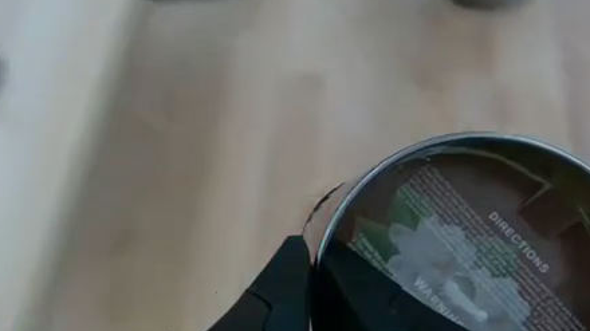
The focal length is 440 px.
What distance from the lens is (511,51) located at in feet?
1.228

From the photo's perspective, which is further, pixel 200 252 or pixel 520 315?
pixel 200 252

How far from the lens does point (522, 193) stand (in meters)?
0.118

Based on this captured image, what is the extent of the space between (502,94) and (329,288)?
329mm

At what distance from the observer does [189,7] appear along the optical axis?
0.474 m

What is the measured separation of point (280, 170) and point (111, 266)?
0.168 m

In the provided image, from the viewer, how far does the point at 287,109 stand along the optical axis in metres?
0.394

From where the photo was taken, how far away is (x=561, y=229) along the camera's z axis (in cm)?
11.7

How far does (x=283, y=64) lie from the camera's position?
416 mm

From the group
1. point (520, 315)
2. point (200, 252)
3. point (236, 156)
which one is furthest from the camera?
point (236, 156)

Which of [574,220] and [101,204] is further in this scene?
[101,204]

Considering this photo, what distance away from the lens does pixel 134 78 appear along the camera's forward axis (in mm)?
448

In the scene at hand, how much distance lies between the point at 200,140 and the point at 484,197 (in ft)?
1.036

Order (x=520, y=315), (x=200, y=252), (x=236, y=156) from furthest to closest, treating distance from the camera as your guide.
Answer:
(x=236, y=156) > (x=200, y=252) > (x=520, y=315)

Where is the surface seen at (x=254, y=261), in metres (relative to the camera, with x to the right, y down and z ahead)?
(-0.033, 0.076, 0.341)

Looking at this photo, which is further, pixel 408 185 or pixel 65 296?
pixel 65 296

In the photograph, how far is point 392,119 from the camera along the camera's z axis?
37.0 cm

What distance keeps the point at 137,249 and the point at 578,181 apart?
0.333 metres

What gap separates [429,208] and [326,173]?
0.805ft

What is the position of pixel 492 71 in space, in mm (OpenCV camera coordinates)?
(162, -77, 370)

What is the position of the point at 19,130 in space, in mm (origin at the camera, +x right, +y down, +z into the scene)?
(-168, -21, 251)

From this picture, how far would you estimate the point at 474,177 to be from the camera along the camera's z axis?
11.7 cm

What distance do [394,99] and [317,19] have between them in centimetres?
12.1
